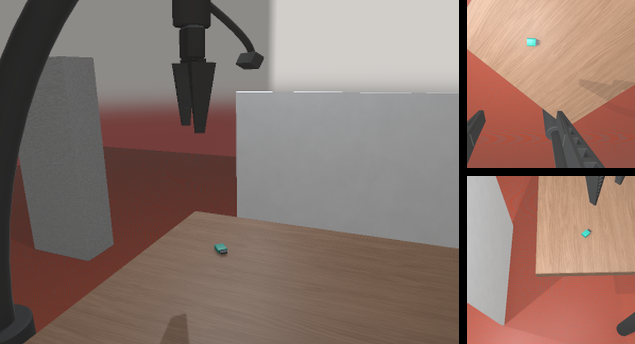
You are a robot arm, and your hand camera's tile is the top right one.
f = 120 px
Point (530, 38) has a depth from the camera of 32.7 cm.
Measured from the camera, the plug seen at (532, 42) is 32.5 cm away.
In this photo, of point (580, 20) and point (473, 65), the more distant one is point (473, 65).
